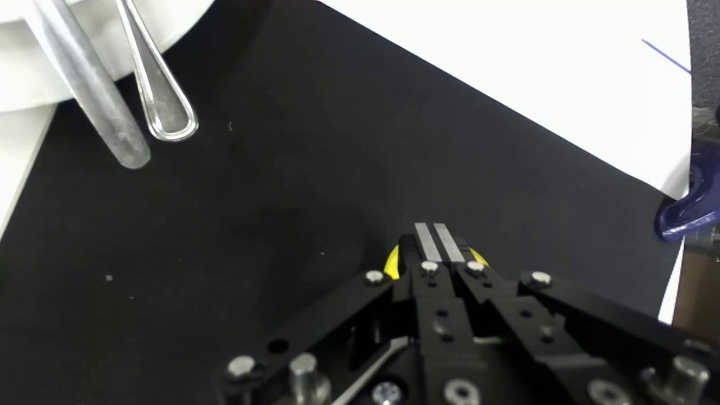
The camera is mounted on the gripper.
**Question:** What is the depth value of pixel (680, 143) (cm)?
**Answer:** Close to 31.8 cm.

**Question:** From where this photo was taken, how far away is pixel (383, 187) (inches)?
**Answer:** Somewhere near 9.0 in.

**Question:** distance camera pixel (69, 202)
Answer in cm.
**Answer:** The camera is 17.5 cm from pixel (69, 202).

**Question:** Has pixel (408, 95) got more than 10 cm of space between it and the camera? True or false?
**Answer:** true

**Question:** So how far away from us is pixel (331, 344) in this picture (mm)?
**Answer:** The camera is 97 mm from pixel (331, 344).

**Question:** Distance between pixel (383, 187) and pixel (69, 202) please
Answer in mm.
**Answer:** Approximately 156 mm.

